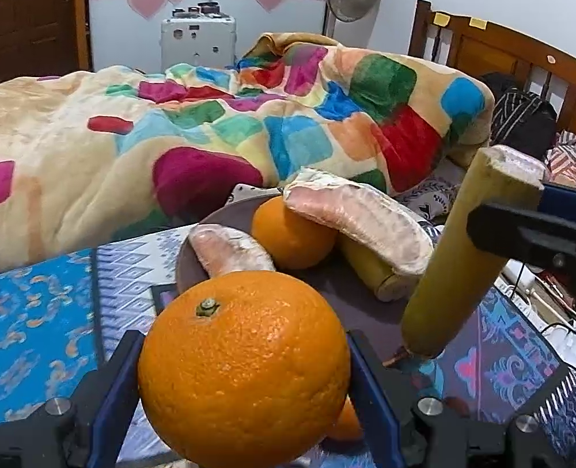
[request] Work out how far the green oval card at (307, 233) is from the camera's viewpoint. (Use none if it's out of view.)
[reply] none
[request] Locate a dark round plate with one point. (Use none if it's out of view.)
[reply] (353, 289)
